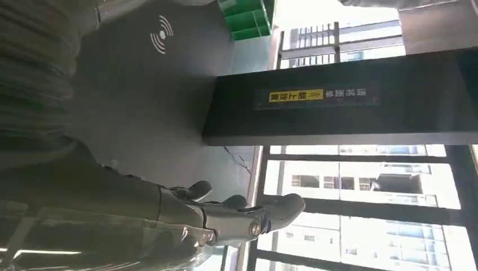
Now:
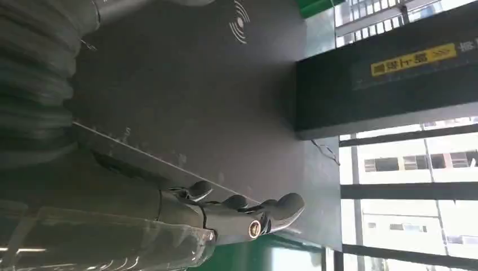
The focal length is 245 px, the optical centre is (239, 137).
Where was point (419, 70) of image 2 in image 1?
[299, 104]
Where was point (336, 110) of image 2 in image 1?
[237, 124]
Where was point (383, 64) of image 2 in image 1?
[278, 94]
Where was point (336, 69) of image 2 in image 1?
[245, 90]
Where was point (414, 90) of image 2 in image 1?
[293, 118]
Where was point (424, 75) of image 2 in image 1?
[302, 109]
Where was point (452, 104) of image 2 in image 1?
[313, 133]
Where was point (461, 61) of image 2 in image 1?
[325, 103]
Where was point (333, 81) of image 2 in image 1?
[241, 99]
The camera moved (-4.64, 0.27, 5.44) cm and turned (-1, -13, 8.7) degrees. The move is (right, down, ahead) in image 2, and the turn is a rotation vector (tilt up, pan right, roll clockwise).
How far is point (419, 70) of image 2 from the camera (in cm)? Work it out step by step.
Same point in image 1: (299, 104)
Lens distortion: small
With the camera's turn undone = (299, 104) rotated by (1, 13, -8.7) degrees = (356, 83)
Shift in x = 356 - 419 = -63 px
Pixels from centre = 356 - 239 = 117 px
Depth = (focal length × move right - pixels from centre × move ahead) / shift = (245 × (-4.64) - 117 × 5.44) / (-63) = (-1136.8 - 636.48) / (-63) = -1773.28 / (-63) = 28.1 cm
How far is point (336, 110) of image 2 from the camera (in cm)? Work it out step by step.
Same point in image 1: (237, 124)
Lens distortion: small
With the camera's turn undone = (237, 124) rotated by (1, 13, -8.7) degrees = (291, 116)
Shift in x = 291 - 336 = -45 px
Pixels from centre = 291 - 239 = 52 px
Depth = (focal length × move right - pixels from centre × move ahead) / shift = (245 × (-4.64) - 52 × 5.44) / (-45) = (-1136.8 - 282.88) / (-45) = -1419.68 / (-45) = 31.5 cm
